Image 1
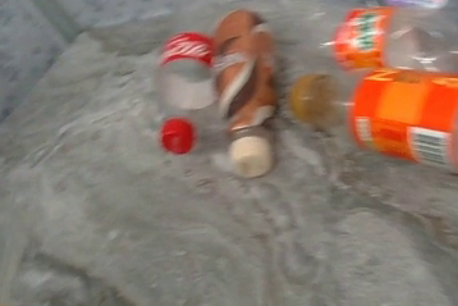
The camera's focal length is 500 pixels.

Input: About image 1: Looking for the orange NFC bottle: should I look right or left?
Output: right
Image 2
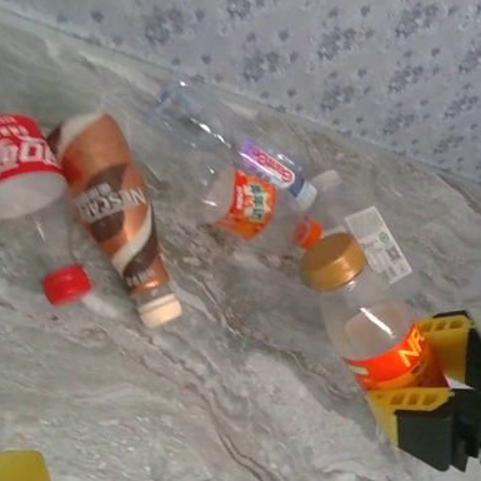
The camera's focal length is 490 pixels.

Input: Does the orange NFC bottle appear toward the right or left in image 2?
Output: right
